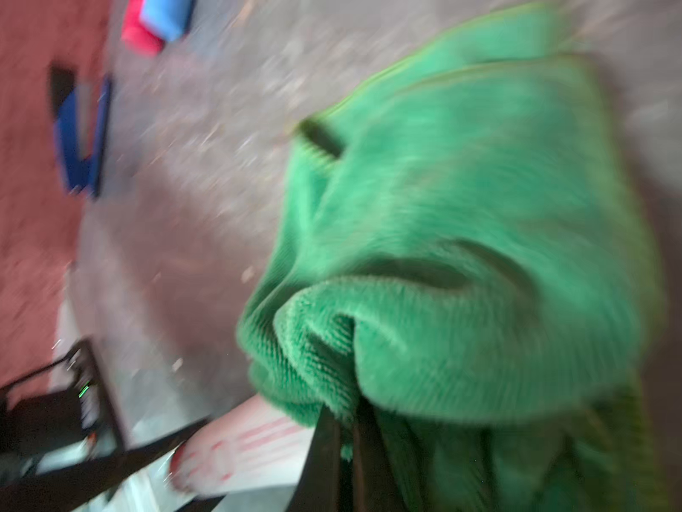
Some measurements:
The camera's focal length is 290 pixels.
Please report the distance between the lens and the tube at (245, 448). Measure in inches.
5.1 in.
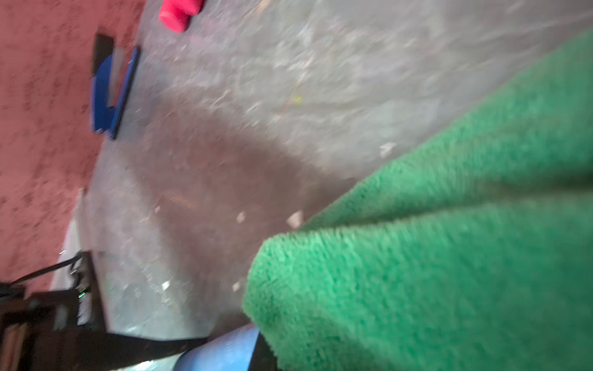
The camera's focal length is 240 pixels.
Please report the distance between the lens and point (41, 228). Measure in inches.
19.8 in.
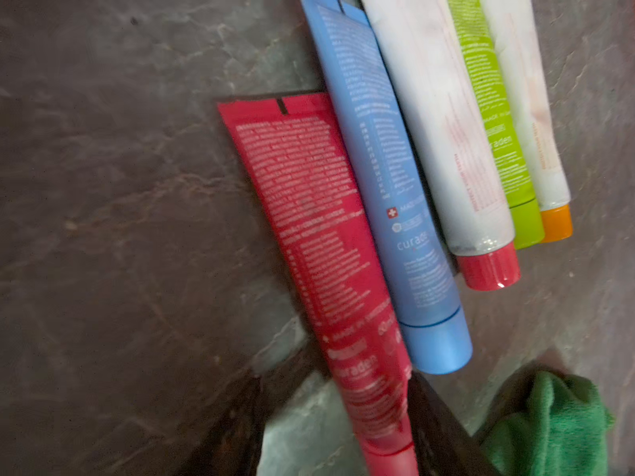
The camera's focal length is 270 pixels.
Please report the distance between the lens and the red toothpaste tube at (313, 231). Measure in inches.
3.7 in.
